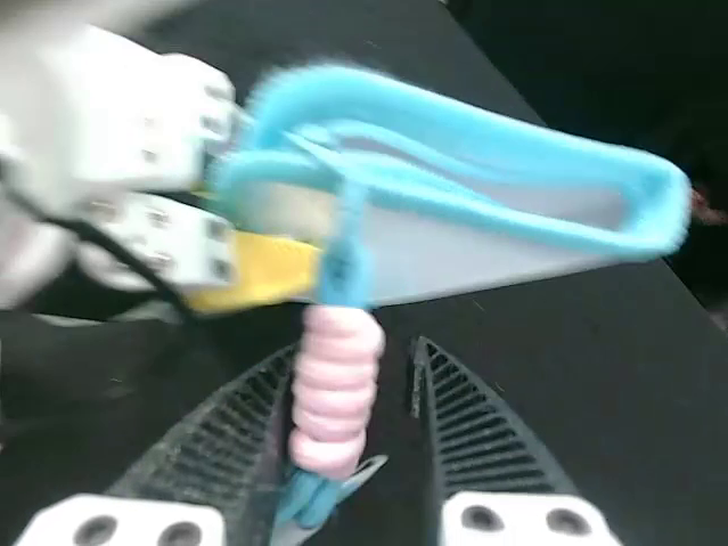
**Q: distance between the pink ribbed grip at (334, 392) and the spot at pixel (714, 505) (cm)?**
about 35.8 centimetres

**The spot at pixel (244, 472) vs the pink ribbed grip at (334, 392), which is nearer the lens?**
the spot at pixel (244, 472)

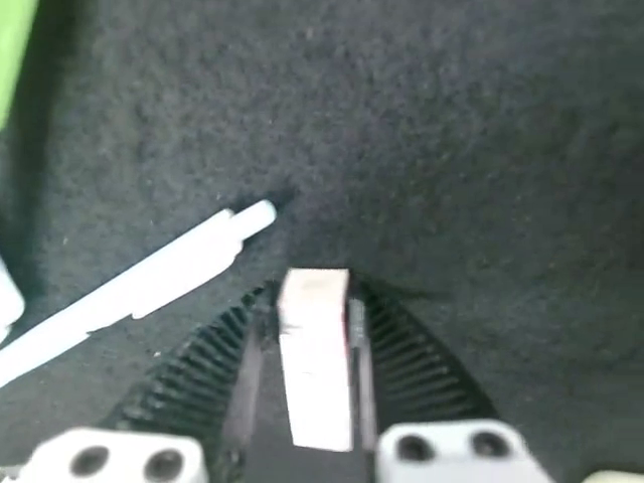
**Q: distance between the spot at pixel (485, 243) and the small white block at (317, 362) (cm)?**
about 5.5 centimetres

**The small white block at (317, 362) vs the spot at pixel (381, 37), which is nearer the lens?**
the spot at pixel (381, 37)

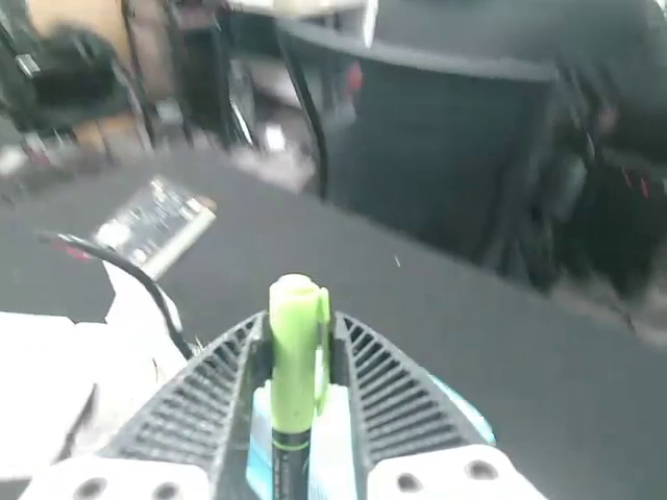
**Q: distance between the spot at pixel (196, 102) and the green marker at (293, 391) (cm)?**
about 210.7 centimetres

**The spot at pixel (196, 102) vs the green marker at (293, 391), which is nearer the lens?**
the green marker at (293, 391)

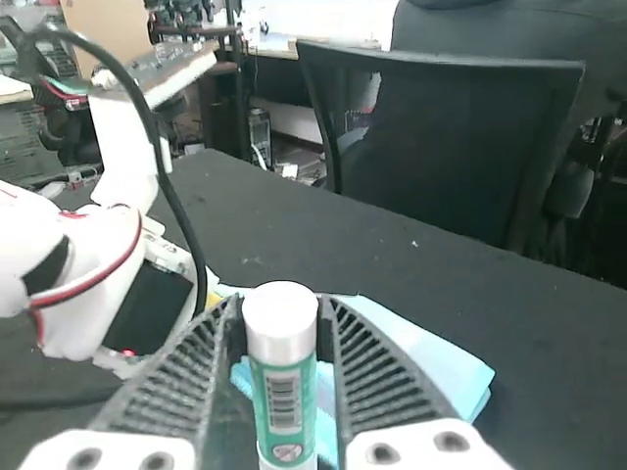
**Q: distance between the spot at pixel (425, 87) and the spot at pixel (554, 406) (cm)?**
about 47.6 centimetres

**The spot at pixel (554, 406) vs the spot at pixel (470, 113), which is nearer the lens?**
the spot at pixel (554, 406)

